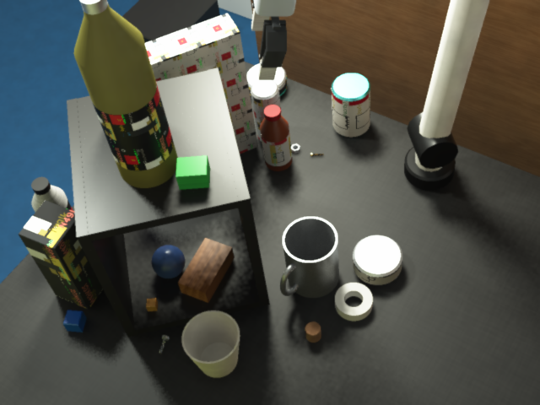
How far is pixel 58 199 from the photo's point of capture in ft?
4.543

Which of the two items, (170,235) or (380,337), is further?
(170,235)

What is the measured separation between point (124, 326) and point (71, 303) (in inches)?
5.41

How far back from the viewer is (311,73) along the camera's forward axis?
1872mm

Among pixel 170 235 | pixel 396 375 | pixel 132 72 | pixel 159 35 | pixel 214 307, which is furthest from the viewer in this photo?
pixel 159 35

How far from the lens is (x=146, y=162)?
109.6 cm

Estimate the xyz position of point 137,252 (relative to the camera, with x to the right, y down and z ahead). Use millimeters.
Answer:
(-240, 91, 1423)

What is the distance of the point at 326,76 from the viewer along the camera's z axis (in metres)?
1.848

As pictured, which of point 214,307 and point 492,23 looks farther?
point 492,23

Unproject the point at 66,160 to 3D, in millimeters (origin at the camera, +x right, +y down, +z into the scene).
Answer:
(-741, -152, 2870)

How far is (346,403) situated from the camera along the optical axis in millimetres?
1235

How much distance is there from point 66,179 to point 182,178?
1810mm

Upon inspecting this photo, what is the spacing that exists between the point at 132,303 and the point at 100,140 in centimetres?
31.2

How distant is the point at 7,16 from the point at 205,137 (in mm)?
2541

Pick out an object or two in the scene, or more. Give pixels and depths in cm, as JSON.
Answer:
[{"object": "bottle", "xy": [125, 95], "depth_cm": 99.2}, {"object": "cup", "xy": [213, 342], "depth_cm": 131.4}]

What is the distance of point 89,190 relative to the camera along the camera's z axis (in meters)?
1.148

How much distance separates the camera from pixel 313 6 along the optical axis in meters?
1.699

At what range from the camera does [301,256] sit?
1400mm
